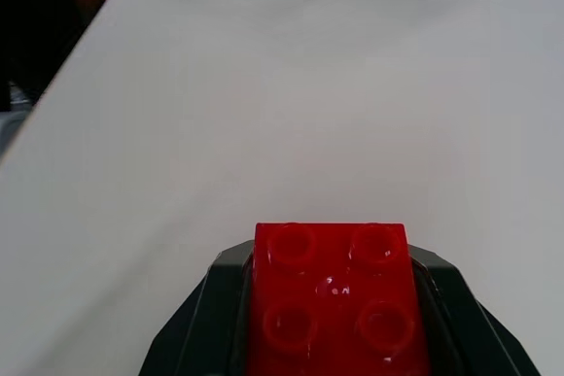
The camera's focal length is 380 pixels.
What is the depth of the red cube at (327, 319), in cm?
6.9
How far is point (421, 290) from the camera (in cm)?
7.1
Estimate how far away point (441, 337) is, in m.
0.062
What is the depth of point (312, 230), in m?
0.076
